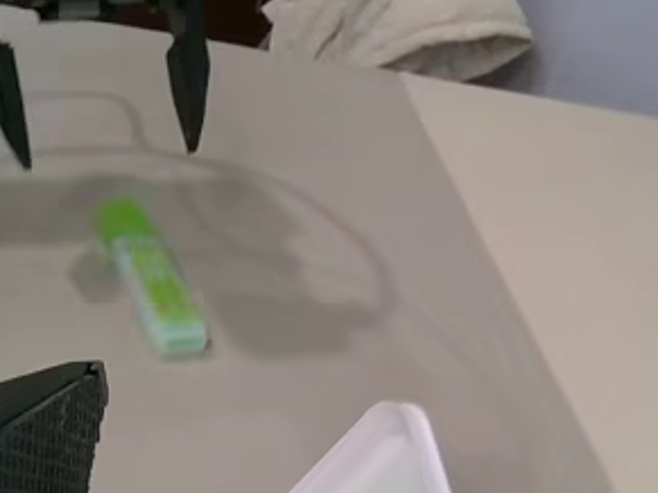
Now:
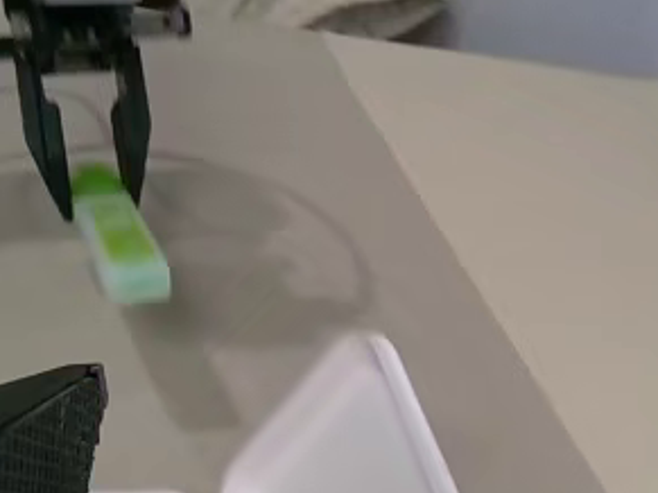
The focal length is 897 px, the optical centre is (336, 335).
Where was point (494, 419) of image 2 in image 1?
[545, 489]
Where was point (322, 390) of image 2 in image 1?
[352, 458]
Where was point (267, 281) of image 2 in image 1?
[320, 328]
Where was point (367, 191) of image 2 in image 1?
[432, 238]
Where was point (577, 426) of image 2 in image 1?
out of view
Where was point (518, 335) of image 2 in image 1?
[579, 400]
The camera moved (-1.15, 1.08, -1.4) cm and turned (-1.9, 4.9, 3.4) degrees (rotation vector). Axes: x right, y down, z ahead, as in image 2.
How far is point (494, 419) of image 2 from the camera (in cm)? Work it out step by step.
Same point in image 1: (545, 489)
Lens distortion: small
Corrected for the turn = (545, 489) rotated by (1.9, -4.9, -3.4) degrees = (472, 446)
Shift in y = 446 − 419 = 27 px
Pixels from centre = 446 − 335 = 111 px
Depth = (focal length × move down − pixels from centre × move ahead) ÷ shift = (897 × 1.08 − 111 × (-1.4)) ÷ 27 = (968.76 − (-155.4)) ÷ 27 = 1124.16 ÷ 27 = 41.6 cm
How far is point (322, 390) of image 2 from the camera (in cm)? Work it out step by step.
Same point in image 1: (352, 458)
Lens distortion: small
Corrected for the turn = (352, 458) rotated by (1.9, -4.9, -3.4) degrees = (282, 429)
Shift in x = 282 − 322 = -40 px
Pixels from centre = 282 − 336 = -54 px
Depth = (focal length × move right − pixels from centre × move ahead) ÷ shift = (897 × (-1.15) − (-54) × (-1.4)) ÷ (-40) = (-1031.55 − 75.6) ÷ (-40) = -1107.15 ÷ (-40) = 27.7 cm
